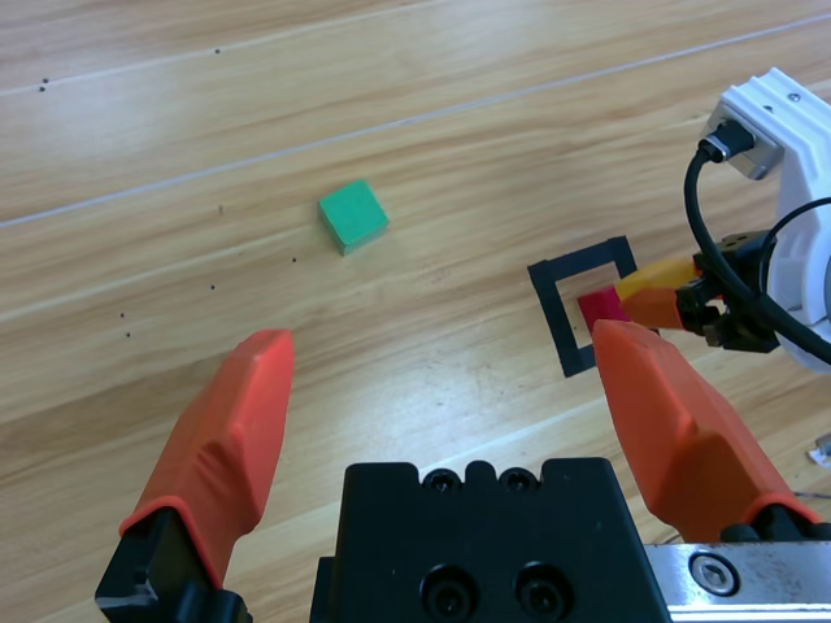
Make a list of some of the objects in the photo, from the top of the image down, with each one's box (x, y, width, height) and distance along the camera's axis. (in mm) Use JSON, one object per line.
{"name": "green cube", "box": [319, 180, 69, 76], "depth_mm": 386}
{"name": "black square tape outline", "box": [527, 236, 111, 142], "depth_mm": 452}

